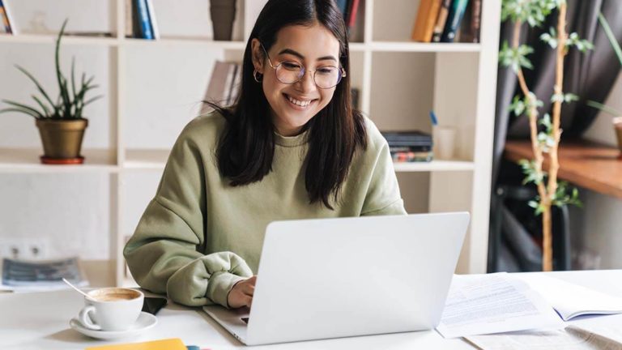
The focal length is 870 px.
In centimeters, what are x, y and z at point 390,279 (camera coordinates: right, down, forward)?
(12, 16, 132)

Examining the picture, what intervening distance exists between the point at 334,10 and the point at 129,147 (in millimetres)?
1680

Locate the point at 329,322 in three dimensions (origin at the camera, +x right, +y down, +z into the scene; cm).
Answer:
(3, 23, 135)

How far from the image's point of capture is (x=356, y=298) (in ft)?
4.36

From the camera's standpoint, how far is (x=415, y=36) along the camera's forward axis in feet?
9.71

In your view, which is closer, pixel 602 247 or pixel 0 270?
pixel 0 270

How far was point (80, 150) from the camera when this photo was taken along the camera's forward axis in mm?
2758

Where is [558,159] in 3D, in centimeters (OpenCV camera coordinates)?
(93, -6, 328)

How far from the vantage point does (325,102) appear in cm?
175

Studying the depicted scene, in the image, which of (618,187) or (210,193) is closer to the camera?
(210,193)

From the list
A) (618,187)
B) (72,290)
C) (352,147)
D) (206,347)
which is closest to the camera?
(206,347)

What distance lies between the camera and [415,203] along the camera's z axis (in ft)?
11.2

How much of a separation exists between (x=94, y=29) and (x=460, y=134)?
140 centimetres

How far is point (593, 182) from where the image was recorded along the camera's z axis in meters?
2.90

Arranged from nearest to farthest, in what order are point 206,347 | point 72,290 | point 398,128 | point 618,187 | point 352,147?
1. point 206,347
2. point 72,290
3. point 352,147
4. point 618,187
5. point 398,128

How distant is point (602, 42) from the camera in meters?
3.34

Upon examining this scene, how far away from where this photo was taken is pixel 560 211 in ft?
10.8

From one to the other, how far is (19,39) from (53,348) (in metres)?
1.56

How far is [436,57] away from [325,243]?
215cm

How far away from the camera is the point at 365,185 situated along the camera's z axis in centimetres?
185

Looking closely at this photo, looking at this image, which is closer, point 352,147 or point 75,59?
point 352,147

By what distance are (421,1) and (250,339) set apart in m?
1.88

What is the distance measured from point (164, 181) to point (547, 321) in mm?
782
